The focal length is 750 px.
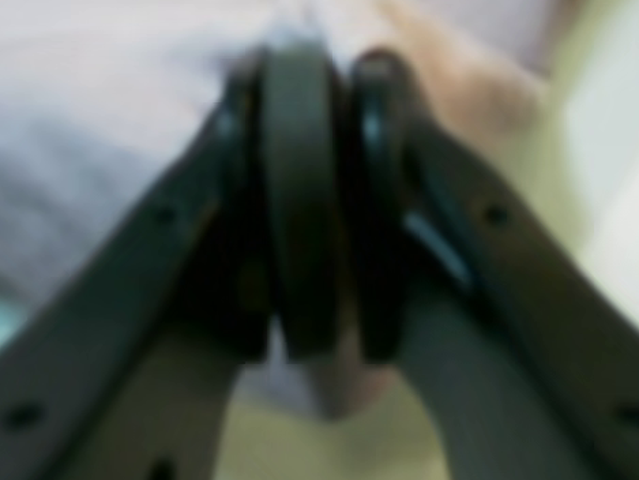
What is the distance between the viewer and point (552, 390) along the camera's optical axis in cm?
6.1

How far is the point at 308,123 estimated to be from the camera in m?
0.093

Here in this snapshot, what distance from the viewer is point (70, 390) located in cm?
6.3

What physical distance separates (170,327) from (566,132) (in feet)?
0.837

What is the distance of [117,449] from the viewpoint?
0.065 m

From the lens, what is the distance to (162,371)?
75 mm

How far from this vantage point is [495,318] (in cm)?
7.2

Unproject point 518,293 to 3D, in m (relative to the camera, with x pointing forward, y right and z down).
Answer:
(0.071, 0.019, 0.005)

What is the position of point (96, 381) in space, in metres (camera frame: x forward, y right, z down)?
(0.064, -0.019, 0.011)

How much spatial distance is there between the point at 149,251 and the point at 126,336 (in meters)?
0.013

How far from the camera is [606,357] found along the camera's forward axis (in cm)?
6.4

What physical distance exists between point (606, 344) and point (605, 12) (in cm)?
28.5

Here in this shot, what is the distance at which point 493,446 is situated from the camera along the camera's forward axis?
0.077m

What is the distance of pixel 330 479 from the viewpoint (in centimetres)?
25.9

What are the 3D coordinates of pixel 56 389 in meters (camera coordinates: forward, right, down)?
(0.064, -0.022, 0.012)
